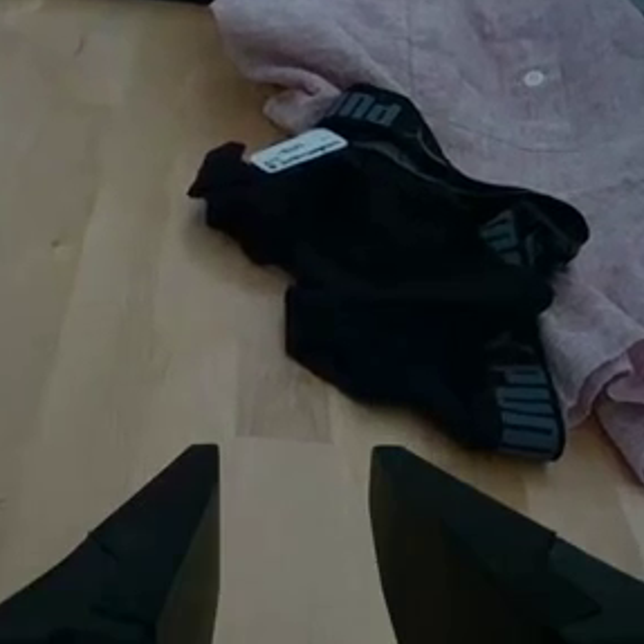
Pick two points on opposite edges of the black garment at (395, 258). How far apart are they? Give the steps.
Physical span ≈ 19.7 cm
Edges: (226, 146), (545, 357)
Apparent span = √((545 - 226)² + (357 - 146)²) = 382 px
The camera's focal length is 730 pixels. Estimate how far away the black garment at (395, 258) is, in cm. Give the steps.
Distance from the camera = focal length × physical span / apparent span = 730 × 19.7 / 382 = 37.6 cm
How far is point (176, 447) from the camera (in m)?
0.305
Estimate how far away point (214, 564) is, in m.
0.095
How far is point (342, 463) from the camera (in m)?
0.310
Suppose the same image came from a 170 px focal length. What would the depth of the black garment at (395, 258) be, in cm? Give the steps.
Distance from the camera = focal length × physical span / apparent span = 170 × 19.7 / 382 = 8.8 cm
